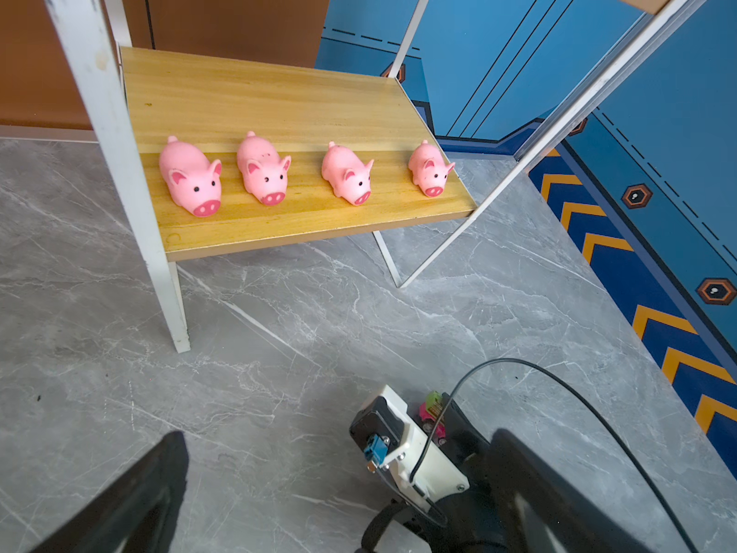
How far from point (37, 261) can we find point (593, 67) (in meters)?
0.942

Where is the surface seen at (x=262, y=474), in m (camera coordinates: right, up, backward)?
(-0.100, -0.172, -0.282)

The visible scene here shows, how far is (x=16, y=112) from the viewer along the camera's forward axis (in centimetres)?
33.9

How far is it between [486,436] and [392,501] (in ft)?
0.485

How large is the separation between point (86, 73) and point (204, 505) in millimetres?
299

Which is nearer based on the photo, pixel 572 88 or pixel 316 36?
pixel 316 36

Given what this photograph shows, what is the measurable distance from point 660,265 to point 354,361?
0.638 m

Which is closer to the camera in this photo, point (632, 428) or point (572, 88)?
point (632, 428)

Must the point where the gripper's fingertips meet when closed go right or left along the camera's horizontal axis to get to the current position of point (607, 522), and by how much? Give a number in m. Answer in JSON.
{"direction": "right", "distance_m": 0.056}

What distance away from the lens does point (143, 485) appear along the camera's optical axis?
69 mm

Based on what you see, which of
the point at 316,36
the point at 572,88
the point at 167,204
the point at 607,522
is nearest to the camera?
the point at 607,522

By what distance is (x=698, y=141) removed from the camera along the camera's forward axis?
0.583 meters

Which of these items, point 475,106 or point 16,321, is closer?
point 16,321

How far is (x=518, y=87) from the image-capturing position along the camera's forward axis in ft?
2.079

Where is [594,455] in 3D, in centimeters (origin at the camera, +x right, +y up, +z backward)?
(30.2, -22.5, -45.2)

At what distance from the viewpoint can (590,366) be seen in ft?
1.742

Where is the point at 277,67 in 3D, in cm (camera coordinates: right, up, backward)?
(-9.5, 20.0, -30.6)

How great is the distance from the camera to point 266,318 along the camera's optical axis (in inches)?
13.78

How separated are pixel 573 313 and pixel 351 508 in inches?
19.27

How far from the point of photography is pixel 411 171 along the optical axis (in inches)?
12.22

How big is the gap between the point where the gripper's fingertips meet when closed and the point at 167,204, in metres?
0.181

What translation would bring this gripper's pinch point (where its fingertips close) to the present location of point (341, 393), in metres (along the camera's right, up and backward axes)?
(-0.023, -0.073, -0.253)

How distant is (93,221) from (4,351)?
0.142m

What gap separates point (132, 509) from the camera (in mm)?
66

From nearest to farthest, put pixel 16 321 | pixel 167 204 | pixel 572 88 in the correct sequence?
1. pixel 167 204
2. pixel 16 321
3. pixel 572 88

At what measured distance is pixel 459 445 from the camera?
272 mm

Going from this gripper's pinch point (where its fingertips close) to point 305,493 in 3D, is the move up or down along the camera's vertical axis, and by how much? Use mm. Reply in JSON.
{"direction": "down", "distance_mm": 142}
